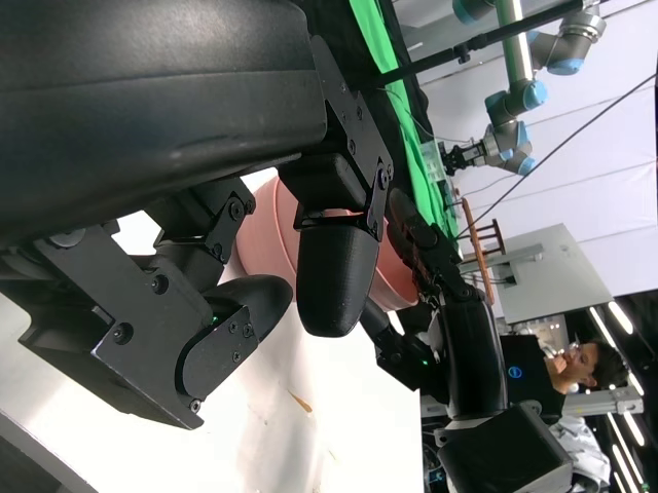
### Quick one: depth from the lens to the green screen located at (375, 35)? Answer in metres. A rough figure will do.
0.89

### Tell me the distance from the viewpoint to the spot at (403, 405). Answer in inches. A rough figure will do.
28

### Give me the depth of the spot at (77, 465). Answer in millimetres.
179

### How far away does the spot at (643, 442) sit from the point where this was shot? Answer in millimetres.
3787

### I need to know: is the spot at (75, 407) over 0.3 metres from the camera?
nope

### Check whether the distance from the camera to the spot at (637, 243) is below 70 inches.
nope

